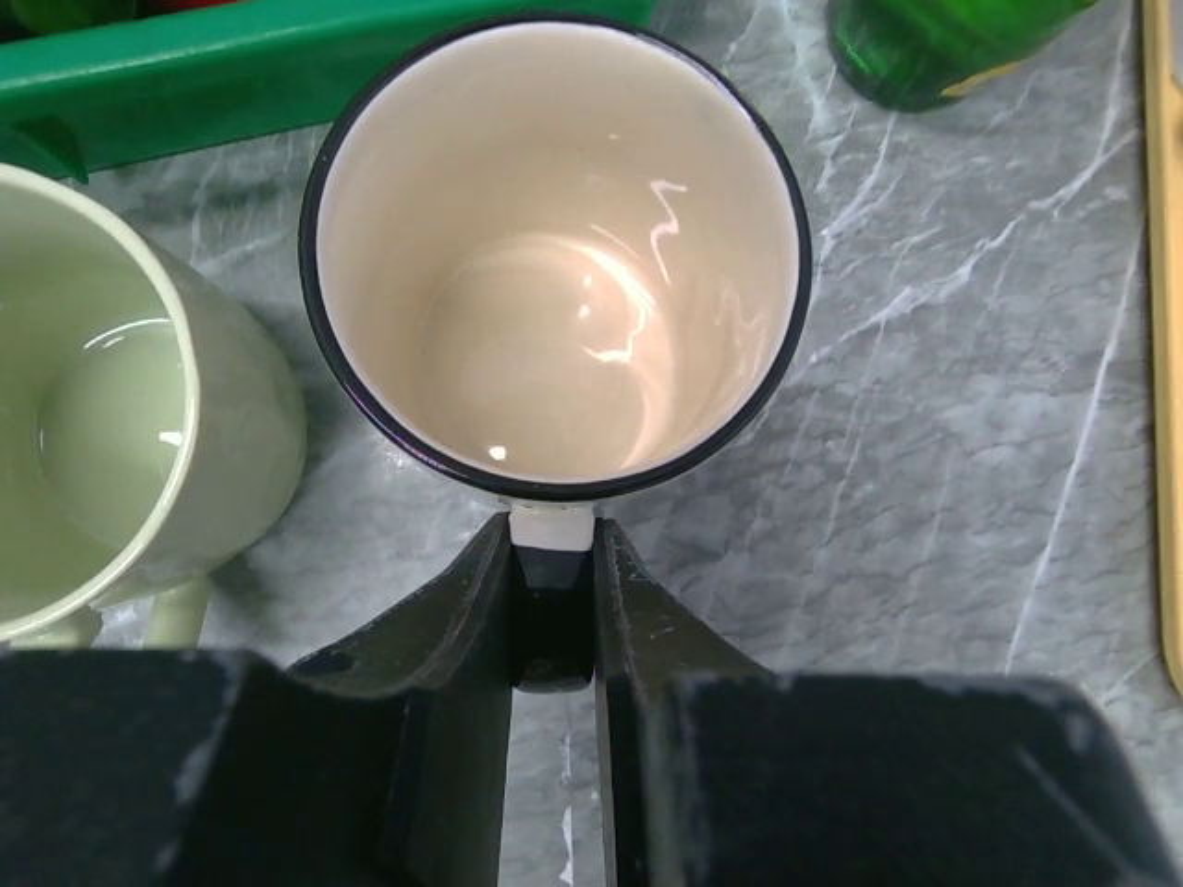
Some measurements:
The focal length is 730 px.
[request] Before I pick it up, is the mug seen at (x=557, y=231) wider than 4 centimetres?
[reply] yes
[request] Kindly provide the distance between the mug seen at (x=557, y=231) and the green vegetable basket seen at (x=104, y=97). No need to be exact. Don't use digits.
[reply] eleven centimetres
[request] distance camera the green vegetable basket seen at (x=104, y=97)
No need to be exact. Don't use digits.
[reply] seventeen centimetres
